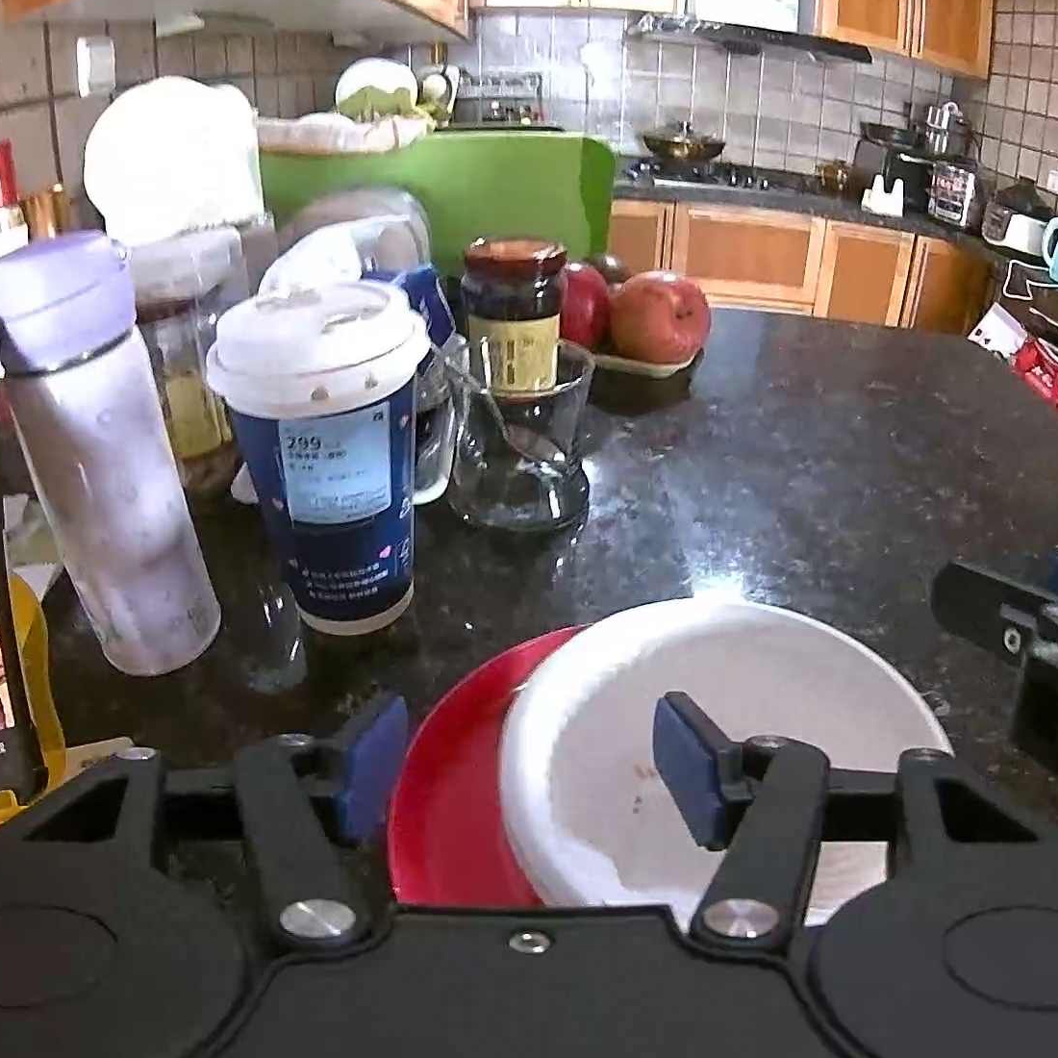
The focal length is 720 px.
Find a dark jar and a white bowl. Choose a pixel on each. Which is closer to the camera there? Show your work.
Dark jar: at (512, 284), depth ≈ 41.3 cm
White bowl: at (602, 696), depth ≈ 20.8 cm
Compare the depths: 20.8 < 41.3
Answer: white bowl
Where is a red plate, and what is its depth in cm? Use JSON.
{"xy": [447, 844], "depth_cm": 22.8}
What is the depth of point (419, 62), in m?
2.388
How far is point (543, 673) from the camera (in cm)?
20.1
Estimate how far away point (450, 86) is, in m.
2.343
